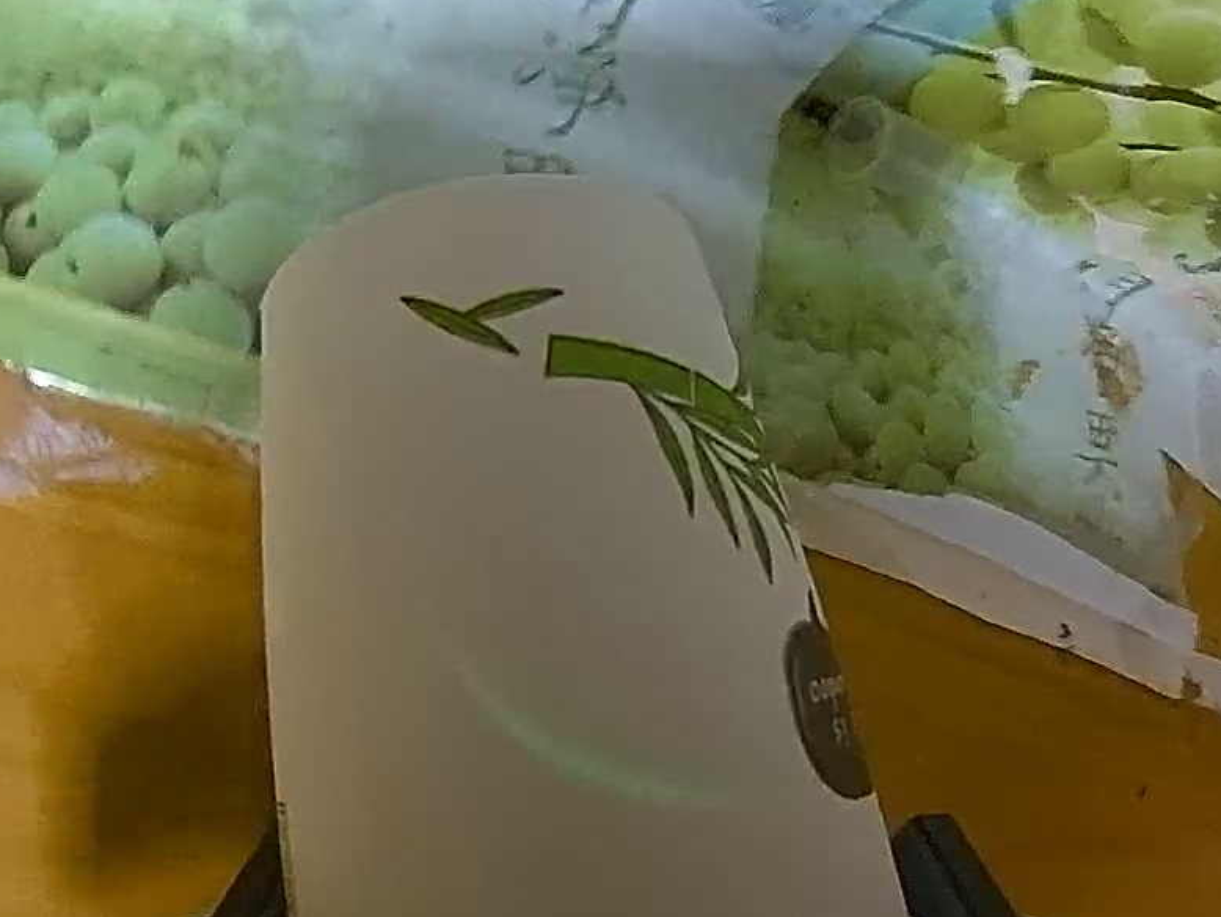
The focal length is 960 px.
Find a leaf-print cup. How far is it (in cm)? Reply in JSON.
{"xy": [598, 887], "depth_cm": 7.6}
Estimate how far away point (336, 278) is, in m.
0.091
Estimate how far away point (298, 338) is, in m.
0.094
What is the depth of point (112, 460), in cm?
11.8
